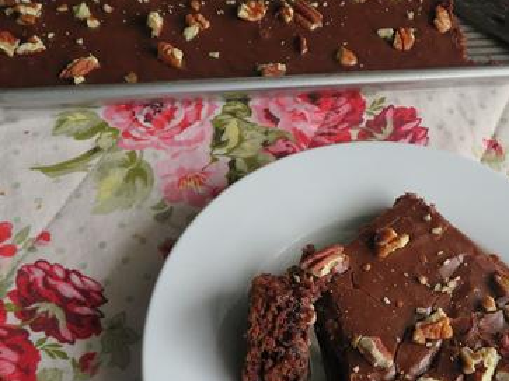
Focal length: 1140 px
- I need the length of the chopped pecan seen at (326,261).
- approx. 1.8 cm
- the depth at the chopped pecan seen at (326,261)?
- approx. 41.8 cm
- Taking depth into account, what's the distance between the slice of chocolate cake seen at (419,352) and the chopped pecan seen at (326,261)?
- approx. 4.7 cm
